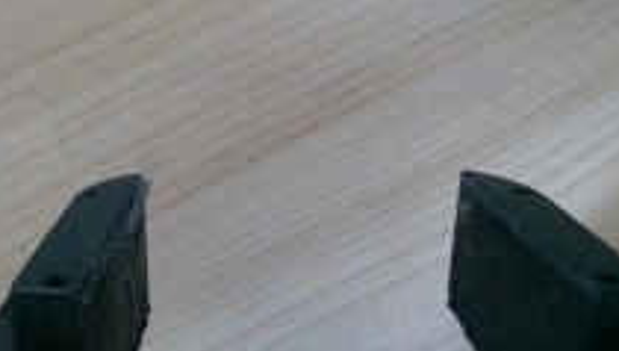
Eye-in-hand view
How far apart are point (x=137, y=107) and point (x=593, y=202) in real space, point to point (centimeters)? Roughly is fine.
approx. 13 cm
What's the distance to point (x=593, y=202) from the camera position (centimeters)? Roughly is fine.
approx. 16 cm
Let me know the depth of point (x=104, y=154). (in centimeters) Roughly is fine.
approx. 18 cm
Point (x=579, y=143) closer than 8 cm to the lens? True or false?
false
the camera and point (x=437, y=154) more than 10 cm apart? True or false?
true
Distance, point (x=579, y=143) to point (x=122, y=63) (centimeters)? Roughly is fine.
approx. 13 cm
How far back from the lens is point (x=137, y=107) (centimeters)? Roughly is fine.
approx. 19 cm
